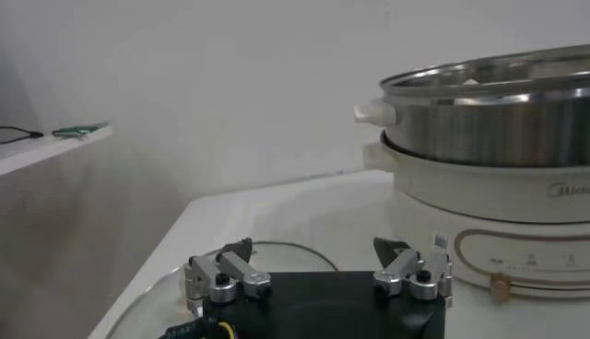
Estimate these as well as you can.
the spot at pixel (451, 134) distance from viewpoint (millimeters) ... 279
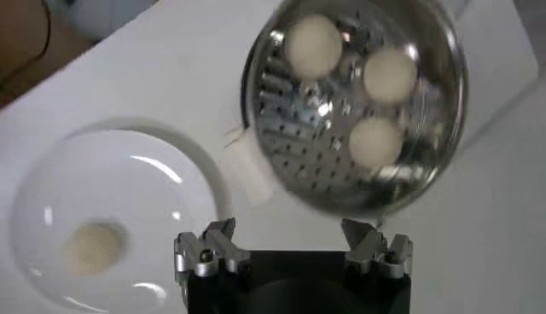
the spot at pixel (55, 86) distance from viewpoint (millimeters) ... 437
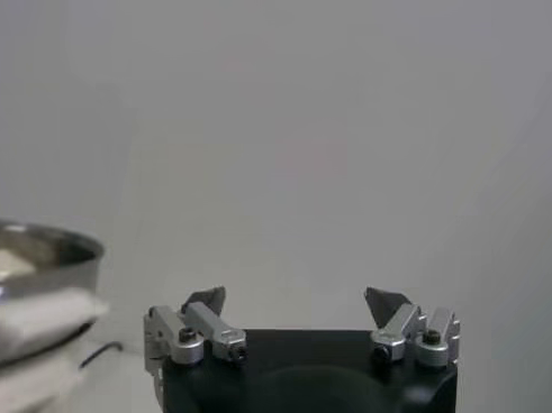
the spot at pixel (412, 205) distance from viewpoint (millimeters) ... 536
